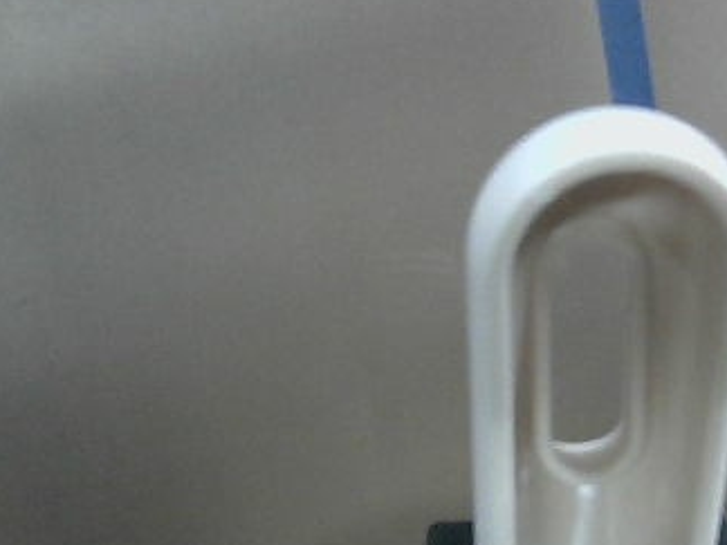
The spot at pixel (362, 19) is at a depth of 0.222m.
The camera sees the spot at pixel (685, 344) at a depth of 0.130m.
From the camera's viewpoint, the closer of the spot at pixel (5, 133) and the spot at pixel (490, 290) is the spot at pixel (490, 290).
The depth of the spot at pixel (440, 245) is 0.226m.
